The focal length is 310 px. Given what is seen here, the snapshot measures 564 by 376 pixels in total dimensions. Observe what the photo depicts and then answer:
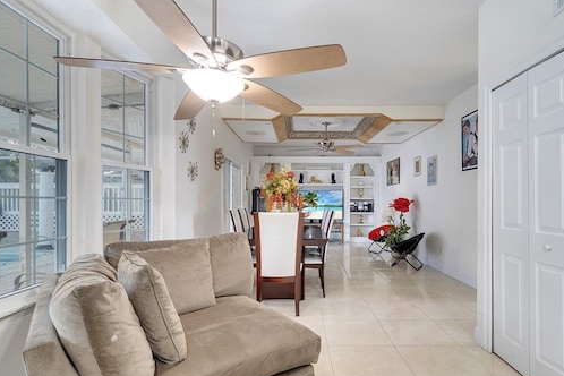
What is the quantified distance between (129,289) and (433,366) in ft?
6.65

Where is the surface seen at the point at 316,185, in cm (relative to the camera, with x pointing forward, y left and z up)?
(878, -100, 7)

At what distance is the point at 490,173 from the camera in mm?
2282

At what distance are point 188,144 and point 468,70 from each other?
335cm

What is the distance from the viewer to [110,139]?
8.71ft

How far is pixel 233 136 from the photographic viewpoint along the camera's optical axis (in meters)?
6.26

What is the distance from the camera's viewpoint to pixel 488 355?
223 centimetres

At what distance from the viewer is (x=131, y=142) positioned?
2932 mm

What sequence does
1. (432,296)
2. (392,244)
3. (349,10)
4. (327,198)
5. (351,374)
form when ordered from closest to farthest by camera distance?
1. (351,374)
2. (349,10)
3. (432,296)
4. (392,244)
5. (327,198)

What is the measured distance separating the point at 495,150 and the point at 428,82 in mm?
2016

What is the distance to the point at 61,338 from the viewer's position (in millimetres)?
1047

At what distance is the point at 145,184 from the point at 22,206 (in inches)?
47.8

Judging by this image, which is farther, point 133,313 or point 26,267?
point 26,267

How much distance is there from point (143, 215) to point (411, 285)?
3.45 meters

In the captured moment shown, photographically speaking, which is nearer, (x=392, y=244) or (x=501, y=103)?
(x=501, y=103)

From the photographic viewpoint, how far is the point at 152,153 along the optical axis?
10.4 ft

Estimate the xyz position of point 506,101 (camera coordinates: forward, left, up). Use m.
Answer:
(2.14, -1.60, 0.61)

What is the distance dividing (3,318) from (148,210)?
155 centimetres

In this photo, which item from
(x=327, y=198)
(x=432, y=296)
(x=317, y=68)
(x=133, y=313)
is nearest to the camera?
(x=133, y=313)

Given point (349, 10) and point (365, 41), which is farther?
point (365, 41)

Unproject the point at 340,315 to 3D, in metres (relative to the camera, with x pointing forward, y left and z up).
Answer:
(3.09, -0.60, -1.29)

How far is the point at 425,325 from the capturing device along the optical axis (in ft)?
9.15

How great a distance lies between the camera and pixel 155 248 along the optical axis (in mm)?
2202
